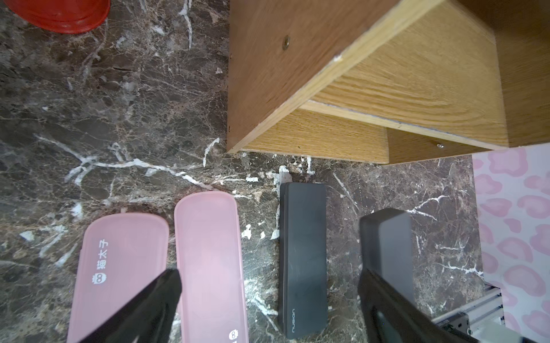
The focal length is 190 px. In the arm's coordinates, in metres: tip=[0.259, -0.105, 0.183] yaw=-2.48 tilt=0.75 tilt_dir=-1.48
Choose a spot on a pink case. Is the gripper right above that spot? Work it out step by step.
Pink case: at (129, 235)
Spot straight below the gripper: (211, 233)
Gap right in the picture ≈ -0.081 m
Gap up in the picture ≈ 0.003 m
Picture right, in the arm's axes = (cos(yaw), sin(yaw)) = (cos(-2.48), sin(-2.48)) = (-0.789, -0.614)
Picture up, in the arm's axes = (-sin(yaw), cos(yaw)) = (0.614, -0.789)
Move = gap right × picture right + gap up × picture up = -0.081 × (-0.789, -0.614) + 0.003 × (0.614, -0.789) = (0.066, 0.047) m
Goal = tip + move = (0.259, -0.105) + (0.066, 0.047) = (0.325, -0.058) m
Length of the move = √(0.066² + 0.047²) = 0.081 m
Lined up (within 0.02 m)? 0.081 ≥ 0.02, so no
